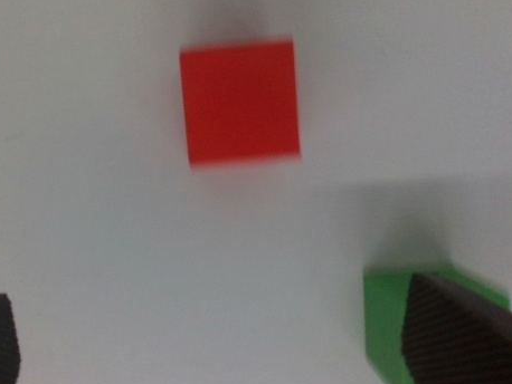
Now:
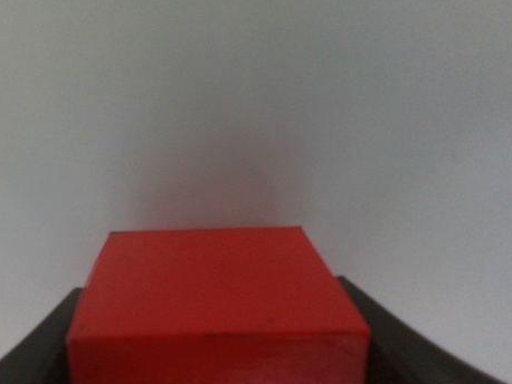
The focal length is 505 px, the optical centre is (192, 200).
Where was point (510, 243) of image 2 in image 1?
[378, 80]
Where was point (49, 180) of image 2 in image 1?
[129, 64]
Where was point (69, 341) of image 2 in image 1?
on the gripper
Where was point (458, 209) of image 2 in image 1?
[346, 63]
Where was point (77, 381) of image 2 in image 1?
on the gripper
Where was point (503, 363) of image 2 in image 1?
[390, 155]
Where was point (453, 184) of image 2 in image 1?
[340, 49]
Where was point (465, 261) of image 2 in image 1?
[355, 93]
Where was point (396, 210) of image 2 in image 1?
[313, 66]
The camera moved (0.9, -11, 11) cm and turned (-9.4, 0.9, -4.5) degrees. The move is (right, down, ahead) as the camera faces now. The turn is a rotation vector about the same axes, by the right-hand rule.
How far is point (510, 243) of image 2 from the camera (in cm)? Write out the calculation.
Same point in image 1: (378, 80)
Lens distortion: small
Without the rotation = (378, 80) rotated by (9.4, -0.9, 4.5) degrees = (391, 5)
Parallax in y = 5 − 243 = -238 px
Pixels from centre = 5 − 200 = -195 px
Depth = (focal length × move down − pixels from centre × move ahead) / parallax = (505 × (-11) − (-195) × 11) / (-238) = (-5555 − (-2145)) / (-238) = -3410 / (-238) = 14.3 cm
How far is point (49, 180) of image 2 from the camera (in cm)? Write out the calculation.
Same point in image 1: (129, 64)
Lens distortion: small
Without the rotation = (129, 64) rotated by (9.4, -0.9, 4.5) degrees = (132, -35)
Parallax in y = -35 − 180 = -215 px
Pixels from centre = -35 − 200 = -235 px
Depth = (focal length × move down − pixels from centre × move ahead) / parallax = (505 × (-11) − (-235) × 11) / (-215) = (-5555 − (-2585)) / (-215) = -2970 / (-215) = 13.8 cm
